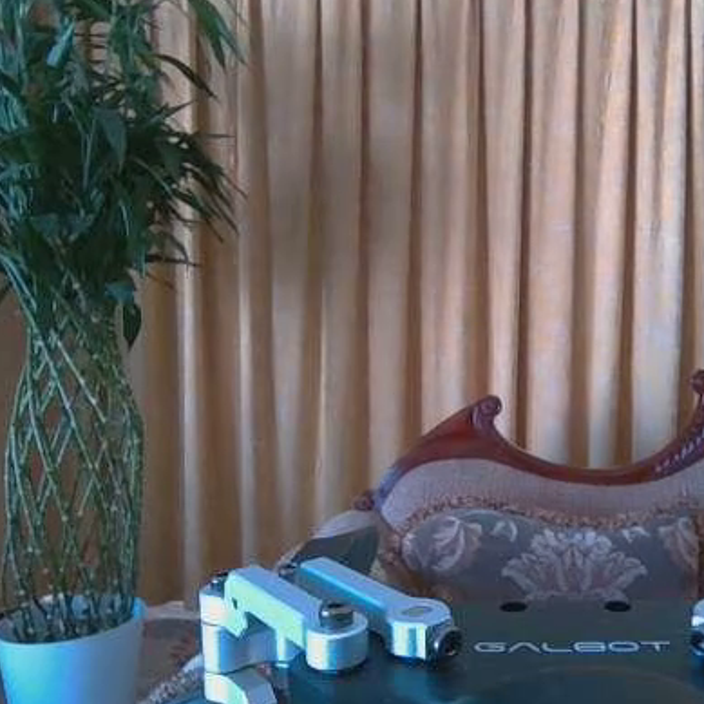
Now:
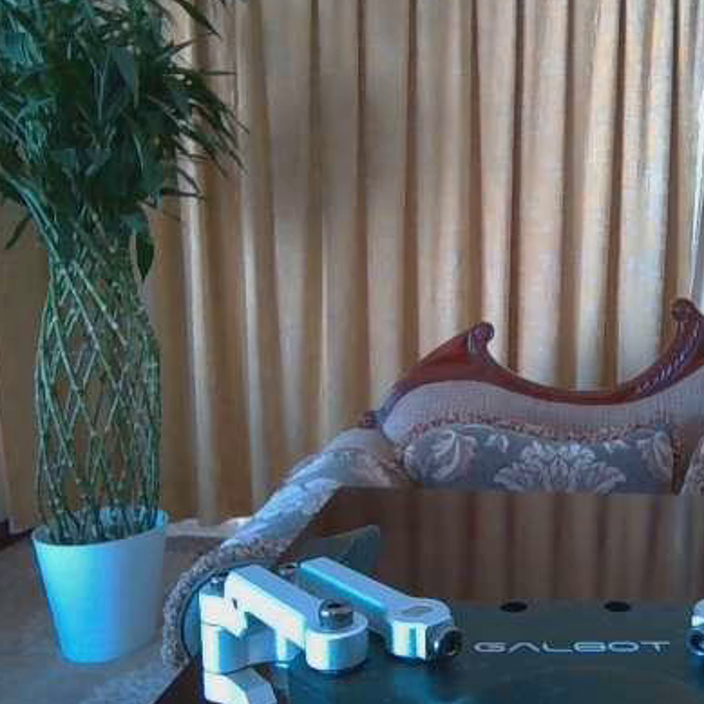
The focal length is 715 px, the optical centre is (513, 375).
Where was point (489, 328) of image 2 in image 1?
[496, 402]
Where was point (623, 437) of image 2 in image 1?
[643, 523]
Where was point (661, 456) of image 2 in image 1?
[685, 546]
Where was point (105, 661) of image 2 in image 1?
out of view
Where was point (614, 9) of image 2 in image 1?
[625, 71]
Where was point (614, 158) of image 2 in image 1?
[627, 221]
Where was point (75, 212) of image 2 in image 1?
[56, 280]
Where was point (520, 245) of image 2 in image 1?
[529, 311]
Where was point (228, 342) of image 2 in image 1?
[221, 413]
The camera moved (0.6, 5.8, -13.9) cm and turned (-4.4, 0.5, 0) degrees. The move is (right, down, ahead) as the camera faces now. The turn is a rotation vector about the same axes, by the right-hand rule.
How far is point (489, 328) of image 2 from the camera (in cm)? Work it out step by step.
Same point in image 1: (496, 402)
Lens distortion: small
Without the rotation = (496, 402) rotated by (4.4, -0.5, 0) degrees = (490, 347)
Shift in y = 347 - 328 = 19 px
Pixels from centre = 347 - 375 = -28 px
Depth = (focal length * move down - pixels from centre * move ahead) / shift = (715 * 5.8 - (-28) * (-13.9)) / 19 = (4147 - 389.2) / 19 = 3757.8 / 19 = 197.8 cm
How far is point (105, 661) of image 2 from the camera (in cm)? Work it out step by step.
Same point in image 1: out of view, so can't triangulate
Depth ≈ 189.4 cm
